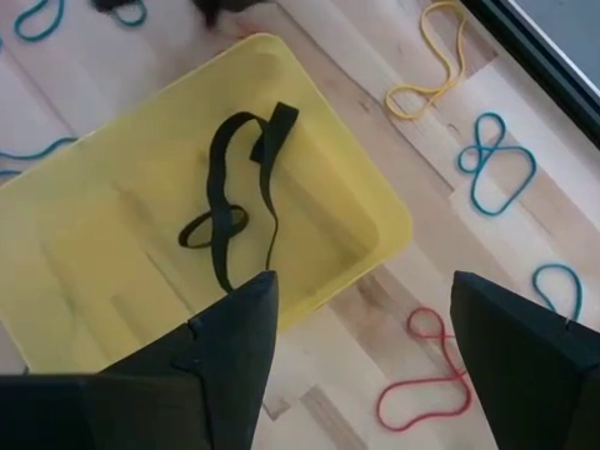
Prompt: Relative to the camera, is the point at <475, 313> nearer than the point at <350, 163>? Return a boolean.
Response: True

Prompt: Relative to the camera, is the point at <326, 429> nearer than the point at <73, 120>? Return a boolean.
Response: True

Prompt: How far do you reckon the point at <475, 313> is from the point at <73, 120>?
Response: 37.0 centimeters

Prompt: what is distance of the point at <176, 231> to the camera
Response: 33.8 centimeters

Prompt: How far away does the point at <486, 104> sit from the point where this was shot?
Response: 34.8 centimeters

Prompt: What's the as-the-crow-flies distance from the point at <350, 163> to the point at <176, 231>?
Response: 15.3 centimeters

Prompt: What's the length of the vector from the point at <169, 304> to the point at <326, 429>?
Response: 15.6 centimeters

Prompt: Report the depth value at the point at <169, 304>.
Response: 32.9 centimeters

